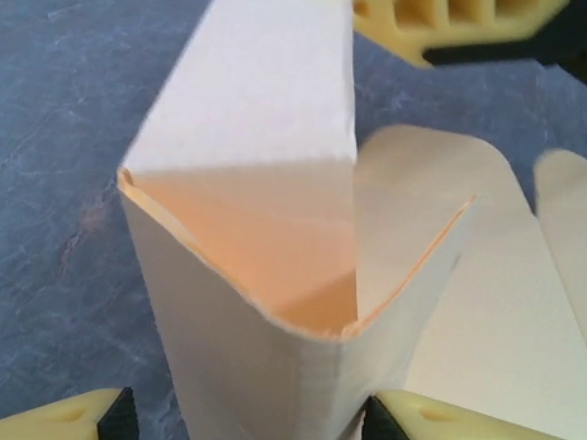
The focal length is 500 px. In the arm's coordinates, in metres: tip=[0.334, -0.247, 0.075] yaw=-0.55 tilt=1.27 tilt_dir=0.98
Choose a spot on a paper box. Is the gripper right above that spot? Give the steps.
Paper box: at (293, 296)
Where the gripper would land: (249, 412)
Gap right in the picture ~ 0.003 m
Gap up in the picture ~ 0.007 m
Picture right, in the arm's axes = (cos(yaw), sin(yaw)) = (cos(-0.55), sin(-0.55)) = (0.853, -0.523)
Picture up, in the arm's axes = (-sin(yaw), cos(yaw)) = (0.523, 0.853)
Move = gap right * picture right + gap up * picture up = 0.003 * (0.853, -0.523) + 0.007 * (0.523, 0.853) = (0.006, 0.004) m
Goal = tip + move = (0.334, -0.247) + (0.006, 0.004) = (0.340, -0.243) m
Length of the move = sqrt(0.006**2 + 0.004**2) = 0.007 m
Lined up (within 0.02 m)? 0.007 < 0.02, so yes
